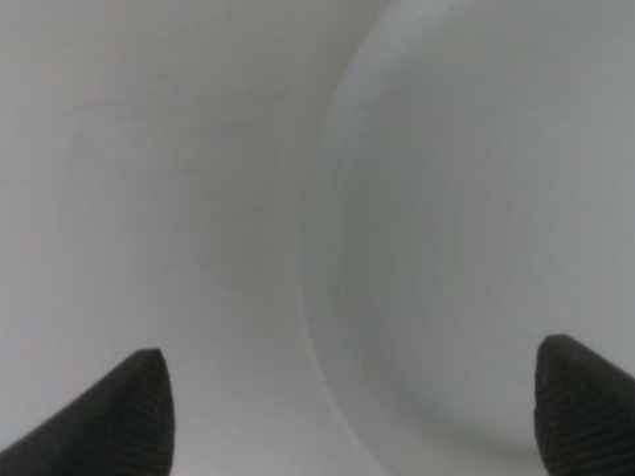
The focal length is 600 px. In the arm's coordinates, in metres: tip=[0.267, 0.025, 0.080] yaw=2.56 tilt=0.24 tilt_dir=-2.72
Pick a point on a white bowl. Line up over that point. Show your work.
White bowl: at (536, 191)
Where the gripper would land: (331, 309)
Error right in the picture ≈ 0.063 m
Error up in the picture ≈ 0.030 m
Picture right, in the arm's axes = (cos(yaw), sin(yaw)) = (cos(2.56), sin(2.56)) = (-0.836, 0.549)
Picture up, in the arm's axes = (-sin(yaw), cos(yaw)) = (-0.549, -0.836)
Move = error right * picture right + error up * picture up = 0.063 * (-0.836, 0.549) + 0.030 * (-0.549, -0.836) = (-0.069, 0.010) m
Target = tip + move = (0.267, 0.025) + (-0.069, 0.010) = (0.198, 0.035) m
Distance to move = sqrt((-0.069)^2 + 0.010^2) = 0.070 m
Lined up already (within 0.02 m)? 0.070 >= 0.02, so no
